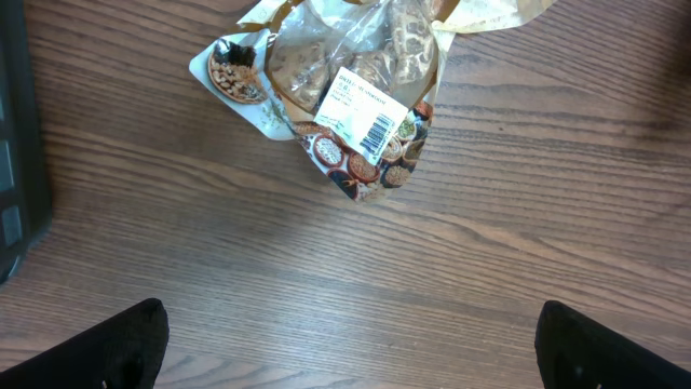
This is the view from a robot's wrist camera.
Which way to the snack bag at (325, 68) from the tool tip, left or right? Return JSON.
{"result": "left"}
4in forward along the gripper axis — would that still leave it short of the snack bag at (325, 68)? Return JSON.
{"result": true}
